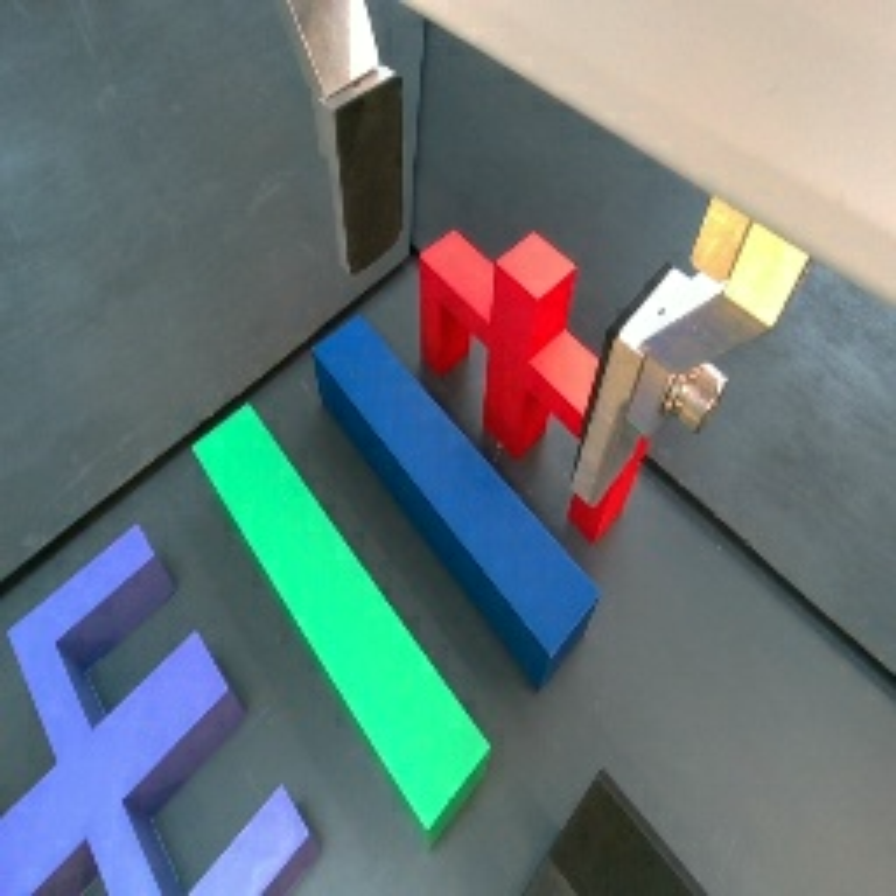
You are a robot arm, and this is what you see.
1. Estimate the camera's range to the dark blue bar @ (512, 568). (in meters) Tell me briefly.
Looking through the camera, the dark blue bar @ (512, 568) is about 0.272 m away.
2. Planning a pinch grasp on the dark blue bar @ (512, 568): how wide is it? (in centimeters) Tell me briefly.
Width-wise, the dark blue bar @ (512, 568) comes in at 4.8 cm.
